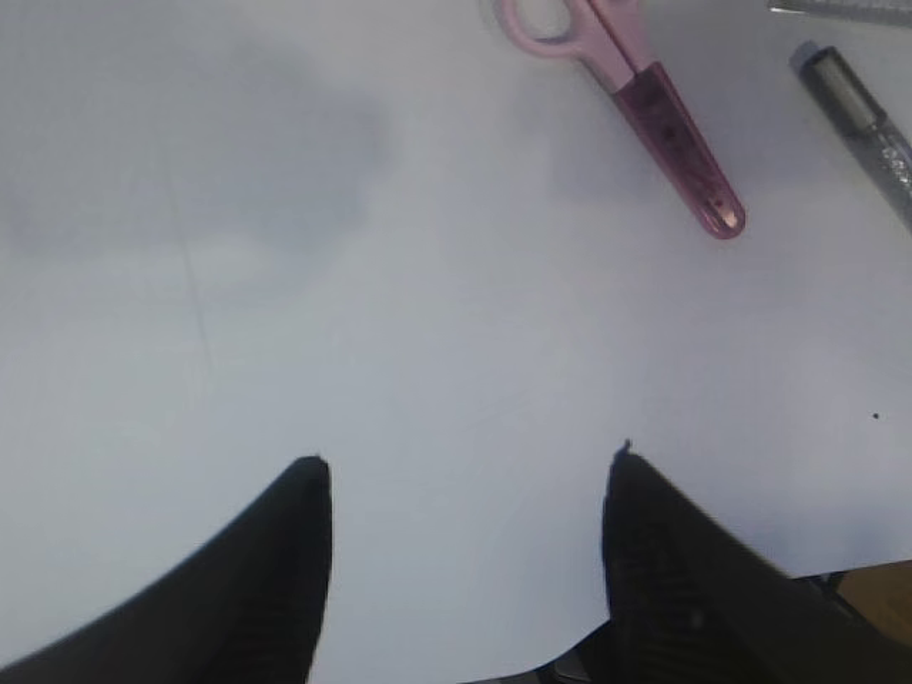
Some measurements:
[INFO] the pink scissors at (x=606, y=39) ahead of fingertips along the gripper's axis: 15.1 centimeters
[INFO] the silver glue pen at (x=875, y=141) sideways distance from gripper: 14.4 centimeters to the right
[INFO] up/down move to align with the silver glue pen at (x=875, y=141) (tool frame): 4.2 centimeters up
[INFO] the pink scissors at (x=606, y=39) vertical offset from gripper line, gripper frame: 7.5 centimeters up
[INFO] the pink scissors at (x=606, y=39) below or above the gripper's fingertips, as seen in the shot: above
